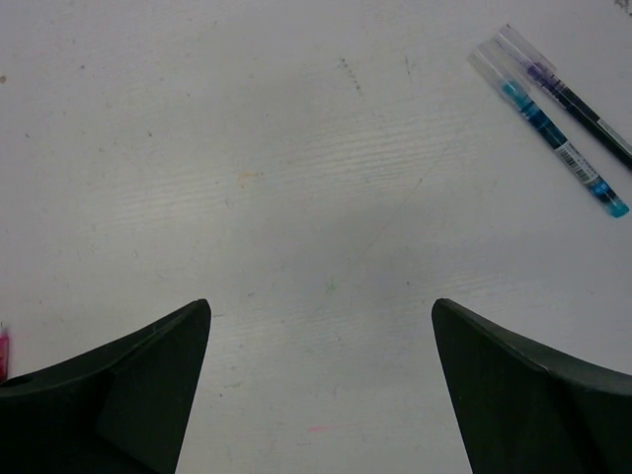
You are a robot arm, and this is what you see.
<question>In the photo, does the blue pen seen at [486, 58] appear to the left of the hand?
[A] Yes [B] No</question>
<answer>B</answer>
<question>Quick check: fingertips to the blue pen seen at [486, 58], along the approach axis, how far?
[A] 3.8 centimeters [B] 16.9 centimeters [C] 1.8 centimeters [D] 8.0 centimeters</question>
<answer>B</answer>
